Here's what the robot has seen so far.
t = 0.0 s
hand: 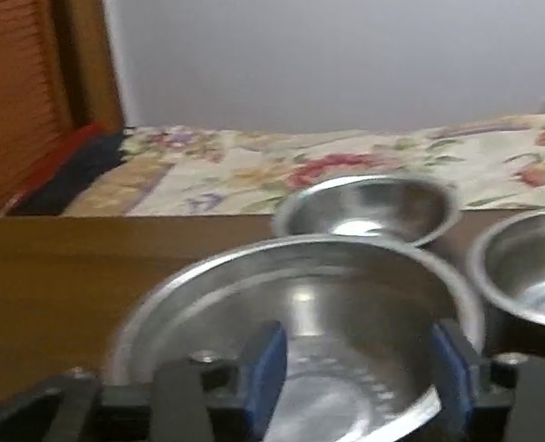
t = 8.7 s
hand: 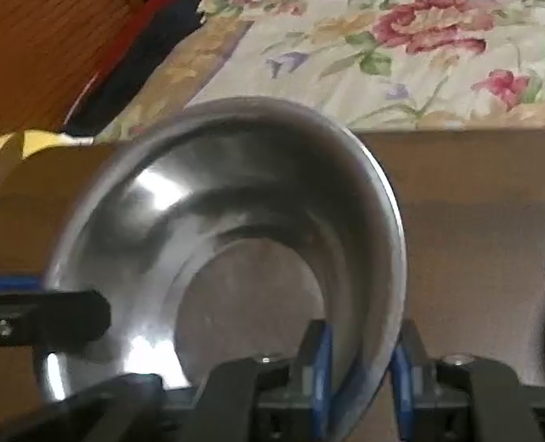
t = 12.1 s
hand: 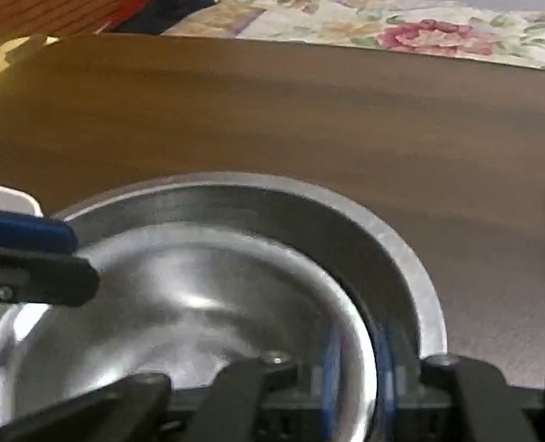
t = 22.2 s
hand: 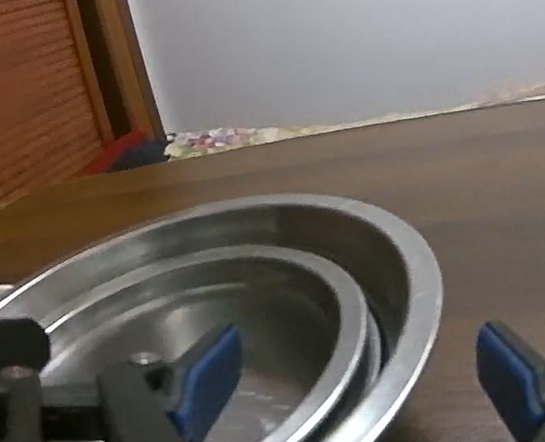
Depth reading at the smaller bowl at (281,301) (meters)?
Around 0.19 metres.
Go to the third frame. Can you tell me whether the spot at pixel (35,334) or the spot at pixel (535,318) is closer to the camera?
The spot at pixel (35,334).
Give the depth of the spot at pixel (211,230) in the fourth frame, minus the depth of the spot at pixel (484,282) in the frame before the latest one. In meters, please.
-0.04 metres.
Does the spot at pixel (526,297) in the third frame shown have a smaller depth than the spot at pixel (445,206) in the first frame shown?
Yes.
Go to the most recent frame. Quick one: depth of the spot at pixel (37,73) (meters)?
Around 1.32 metres.
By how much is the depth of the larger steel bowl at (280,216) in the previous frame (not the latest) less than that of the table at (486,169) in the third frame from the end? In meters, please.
0.16 metres.
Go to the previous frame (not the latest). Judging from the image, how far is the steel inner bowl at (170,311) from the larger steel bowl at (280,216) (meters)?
Around 0.05 metres.
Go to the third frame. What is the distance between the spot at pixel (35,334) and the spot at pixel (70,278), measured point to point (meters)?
Around 0.03 metres.
